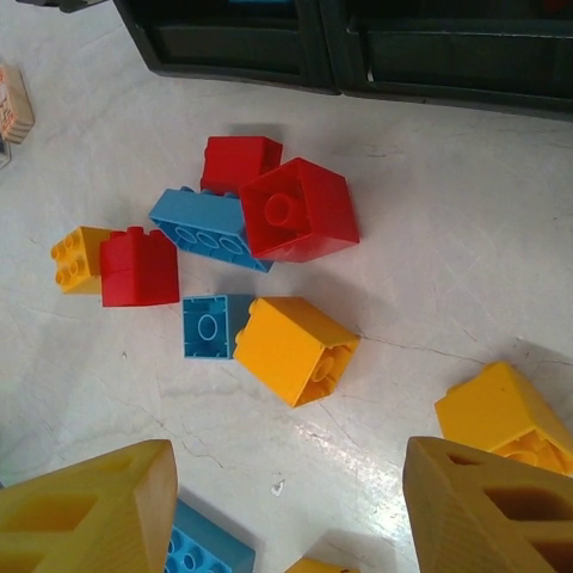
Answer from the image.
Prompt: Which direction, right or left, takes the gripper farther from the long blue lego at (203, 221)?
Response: right

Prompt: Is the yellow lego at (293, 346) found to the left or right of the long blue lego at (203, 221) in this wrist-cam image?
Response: right

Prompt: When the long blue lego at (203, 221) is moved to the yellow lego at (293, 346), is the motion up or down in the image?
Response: down

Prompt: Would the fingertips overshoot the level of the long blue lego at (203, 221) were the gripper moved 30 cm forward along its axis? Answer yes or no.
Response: Yes

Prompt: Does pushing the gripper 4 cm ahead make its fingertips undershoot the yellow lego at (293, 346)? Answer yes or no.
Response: Yes

